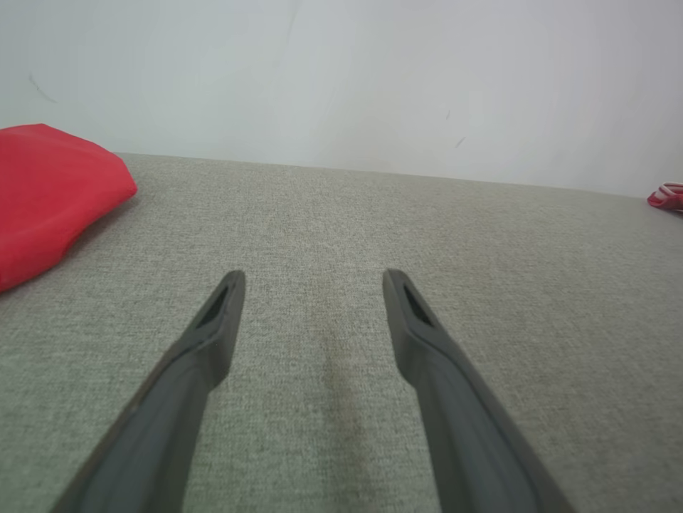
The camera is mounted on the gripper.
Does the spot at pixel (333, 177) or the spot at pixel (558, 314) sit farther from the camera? the spot at pixel (333, 177)
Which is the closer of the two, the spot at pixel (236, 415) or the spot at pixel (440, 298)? the spot at pixel (236, 415)
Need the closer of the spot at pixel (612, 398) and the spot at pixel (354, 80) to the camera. the spot at pixel (612, 398)
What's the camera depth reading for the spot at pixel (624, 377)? 16.2 centimeters
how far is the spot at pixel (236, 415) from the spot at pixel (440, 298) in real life 11.1 centimeters
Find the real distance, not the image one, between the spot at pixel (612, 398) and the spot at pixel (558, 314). 4.6 centimeters
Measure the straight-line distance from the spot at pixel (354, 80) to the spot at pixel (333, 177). 20.0 centimeters
